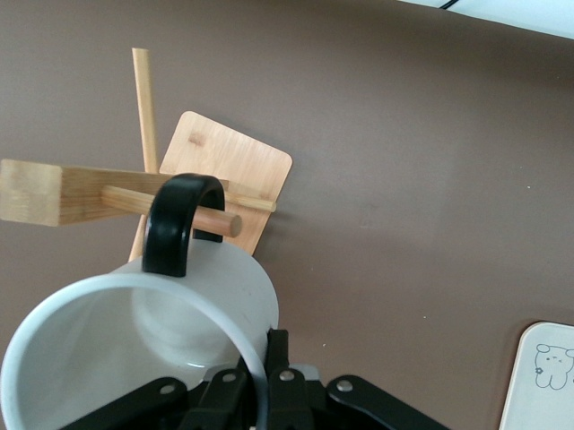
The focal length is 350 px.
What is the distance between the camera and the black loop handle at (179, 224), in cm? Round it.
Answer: approx. 12 centimetres
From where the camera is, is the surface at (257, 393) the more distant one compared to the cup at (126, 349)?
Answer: no
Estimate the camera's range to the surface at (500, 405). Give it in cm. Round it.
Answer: approx. 49 centimetres
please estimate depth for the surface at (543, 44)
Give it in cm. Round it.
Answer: approx. 45 centimetres
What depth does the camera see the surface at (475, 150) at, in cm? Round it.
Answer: approx. 46 centimetres
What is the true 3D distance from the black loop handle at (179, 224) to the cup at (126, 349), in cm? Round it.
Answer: approx. 9 centimetres
